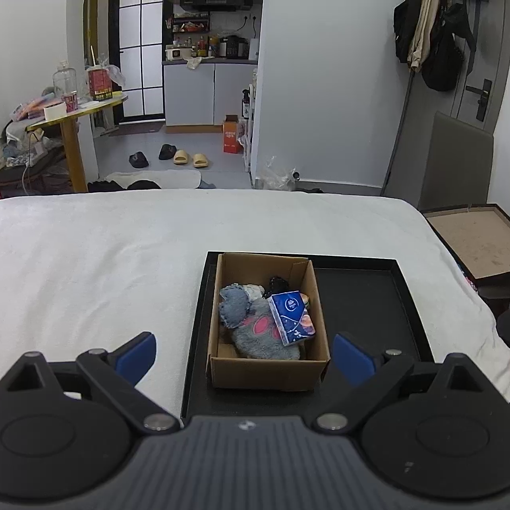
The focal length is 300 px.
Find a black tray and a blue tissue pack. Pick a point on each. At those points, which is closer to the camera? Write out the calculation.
Black tray: at (365, 296), depth: about 54.9 cm
Blue tissue pack: at (294, 325), depth: about 38.8 cm
Compare the depths: 38.8 < 54.9
Answer: blue tissue pack
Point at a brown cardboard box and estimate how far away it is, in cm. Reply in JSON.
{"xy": [232, 371], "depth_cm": 35.2}
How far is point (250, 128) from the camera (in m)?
1.80
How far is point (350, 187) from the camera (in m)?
1.84
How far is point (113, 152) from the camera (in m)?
2.28
